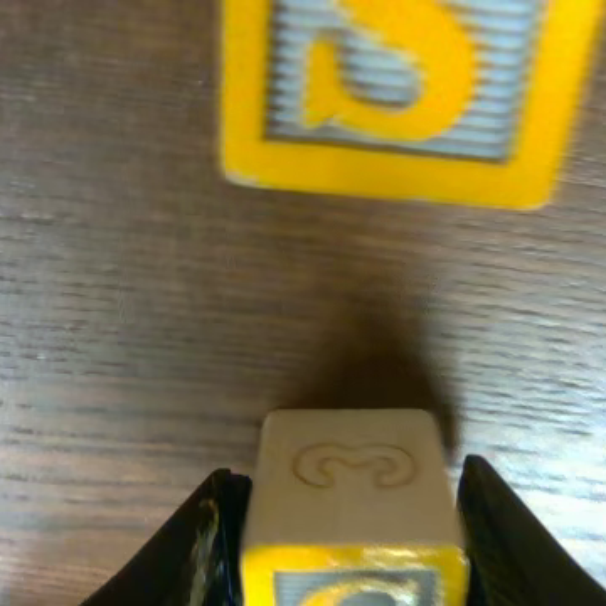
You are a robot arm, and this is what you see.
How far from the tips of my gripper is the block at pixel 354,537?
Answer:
The gap is 2.6cm.
